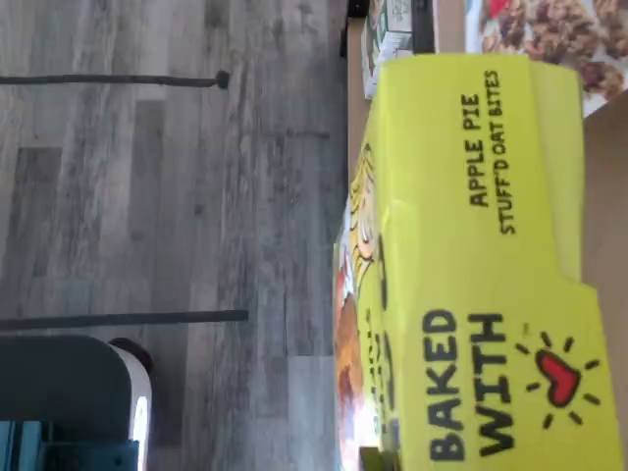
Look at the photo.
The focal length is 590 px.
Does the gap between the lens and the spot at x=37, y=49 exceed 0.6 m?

Yes

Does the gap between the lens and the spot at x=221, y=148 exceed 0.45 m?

Yes

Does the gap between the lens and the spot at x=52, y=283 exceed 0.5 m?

Yes

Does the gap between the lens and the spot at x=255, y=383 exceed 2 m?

No

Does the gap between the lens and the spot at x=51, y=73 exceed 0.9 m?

Yes

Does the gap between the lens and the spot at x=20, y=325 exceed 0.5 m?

Yes

